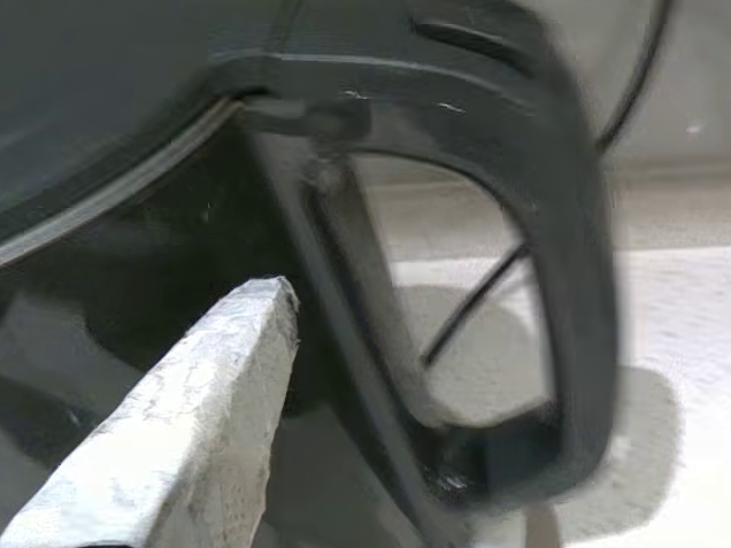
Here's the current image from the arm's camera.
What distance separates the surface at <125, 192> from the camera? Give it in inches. 4.9 inches
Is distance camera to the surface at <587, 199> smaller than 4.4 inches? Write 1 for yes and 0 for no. 0
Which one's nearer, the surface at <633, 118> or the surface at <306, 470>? the surface at <306, 470>
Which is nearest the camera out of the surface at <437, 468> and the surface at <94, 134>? the surface at <94, 134>
